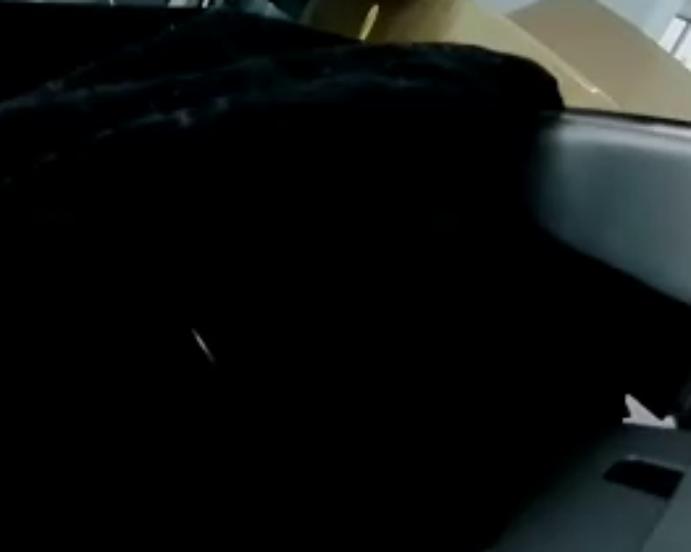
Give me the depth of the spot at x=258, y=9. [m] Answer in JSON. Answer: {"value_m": 1.191}
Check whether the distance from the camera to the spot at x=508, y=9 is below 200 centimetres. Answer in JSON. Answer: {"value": true}
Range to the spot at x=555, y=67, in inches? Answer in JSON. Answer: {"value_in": 21.5}
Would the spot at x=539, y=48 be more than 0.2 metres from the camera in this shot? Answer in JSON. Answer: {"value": true}
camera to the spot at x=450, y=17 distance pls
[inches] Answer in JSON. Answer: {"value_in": 18.1}
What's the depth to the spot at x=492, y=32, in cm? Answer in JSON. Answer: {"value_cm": 47.9}
